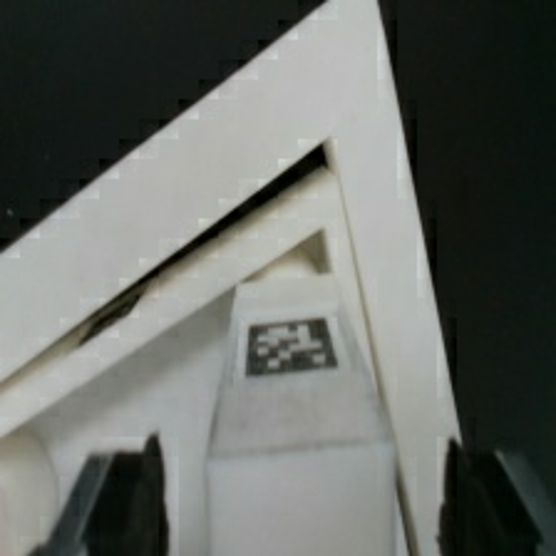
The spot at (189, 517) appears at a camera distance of 0.164 meters.
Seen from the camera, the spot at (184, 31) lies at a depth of 0.139 meters.
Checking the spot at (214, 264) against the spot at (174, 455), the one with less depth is the spot at (214, 264).
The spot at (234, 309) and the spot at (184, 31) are 0.063 meters apart.
